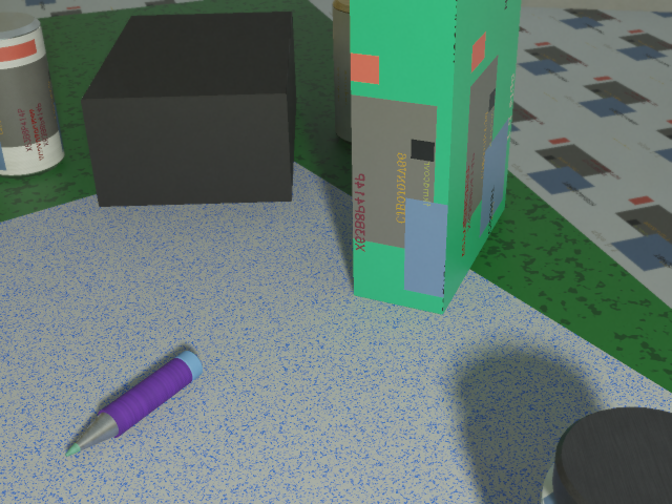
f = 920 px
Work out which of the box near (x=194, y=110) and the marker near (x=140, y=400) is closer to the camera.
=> The marker
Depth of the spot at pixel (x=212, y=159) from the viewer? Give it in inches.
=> About 27.3 in
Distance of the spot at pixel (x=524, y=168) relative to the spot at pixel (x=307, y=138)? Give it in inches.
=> About 69.0 in
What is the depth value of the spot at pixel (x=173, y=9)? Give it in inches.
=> About 46.7 in
